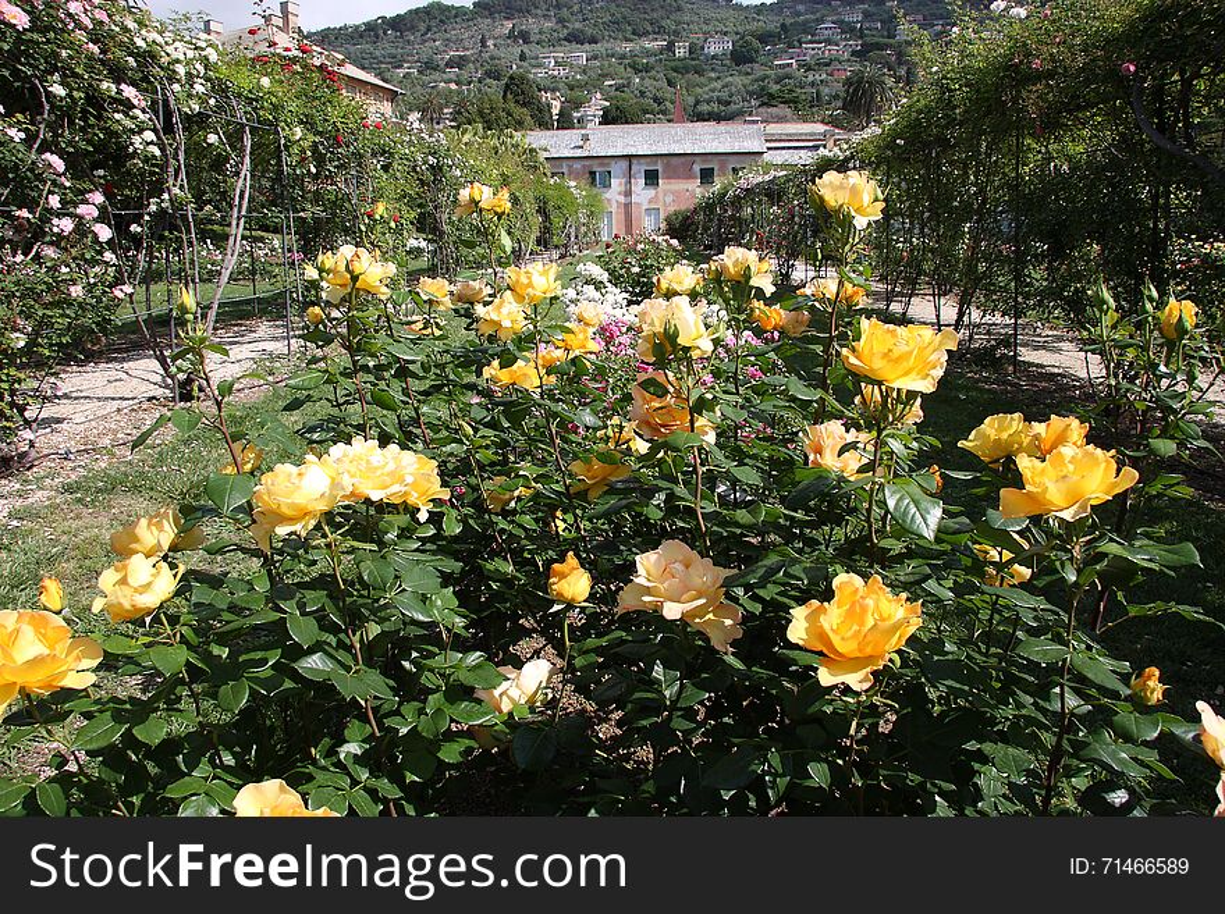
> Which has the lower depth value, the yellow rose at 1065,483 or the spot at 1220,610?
The yellow rose at 1065,483 is closest.
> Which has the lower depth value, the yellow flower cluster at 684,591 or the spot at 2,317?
The yellow flower cluster at 684,591 is closest.
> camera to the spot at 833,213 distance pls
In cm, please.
It's about 92.8 cm away.
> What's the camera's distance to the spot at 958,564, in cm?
Estimated at 89.6 cm.
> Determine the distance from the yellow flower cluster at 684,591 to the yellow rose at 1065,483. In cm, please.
Estimated: 32.8 cm.
